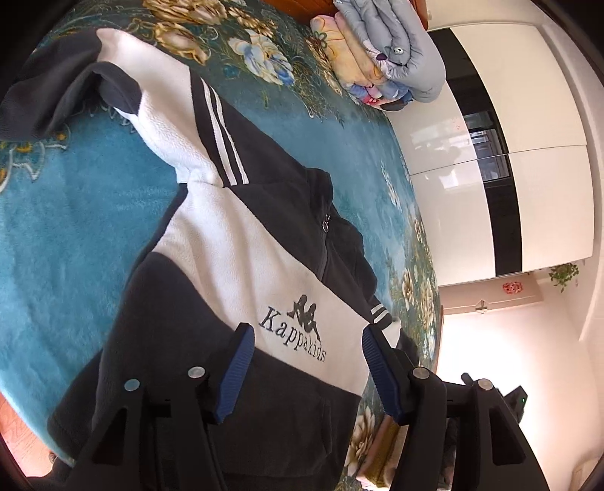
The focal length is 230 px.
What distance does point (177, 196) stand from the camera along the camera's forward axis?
191mm

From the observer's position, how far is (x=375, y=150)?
79.9 cm

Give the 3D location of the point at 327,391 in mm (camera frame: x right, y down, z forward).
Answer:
(33, 186, 307)

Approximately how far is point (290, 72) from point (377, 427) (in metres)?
0.89

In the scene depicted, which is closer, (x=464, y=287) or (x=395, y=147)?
(x=395, y=147)

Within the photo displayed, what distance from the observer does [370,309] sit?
43.1cm

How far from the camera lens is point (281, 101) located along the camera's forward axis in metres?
0.37

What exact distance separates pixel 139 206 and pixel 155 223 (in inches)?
0.91

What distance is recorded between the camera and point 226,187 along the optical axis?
0.22 meters

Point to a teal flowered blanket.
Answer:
[68,227]

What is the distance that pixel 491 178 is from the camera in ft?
9.91

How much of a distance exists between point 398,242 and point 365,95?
65.8 centimetres

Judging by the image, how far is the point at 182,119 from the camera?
17.5 centimetres

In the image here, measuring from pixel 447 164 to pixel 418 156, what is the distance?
227mm

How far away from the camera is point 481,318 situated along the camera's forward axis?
2.49m

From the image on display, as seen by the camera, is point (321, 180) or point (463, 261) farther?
point (463, 261)

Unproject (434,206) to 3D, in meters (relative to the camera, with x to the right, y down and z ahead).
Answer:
(0.986, -0.457, 1.542)
